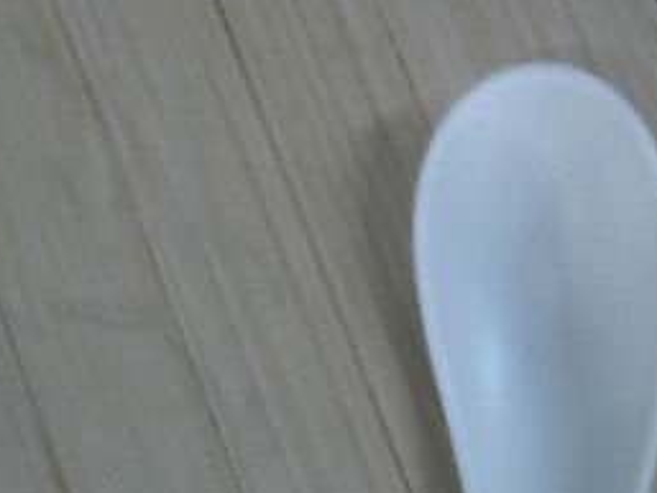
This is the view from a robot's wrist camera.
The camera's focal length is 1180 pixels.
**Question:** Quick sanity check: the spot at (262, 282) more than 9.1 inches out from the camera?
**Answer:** No.

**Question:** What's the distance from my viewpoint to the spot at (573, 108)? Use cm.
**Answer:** 16.9

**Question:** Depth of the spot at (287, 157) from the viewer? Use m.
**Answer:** 0.175

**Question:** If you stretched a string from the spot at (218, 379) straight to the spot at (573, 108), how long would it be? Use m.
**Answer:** 0.064

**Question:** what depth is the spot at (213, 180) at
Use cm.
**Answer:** 17.4

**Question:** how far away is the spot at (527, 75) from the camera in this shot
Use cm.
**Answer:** 17.1

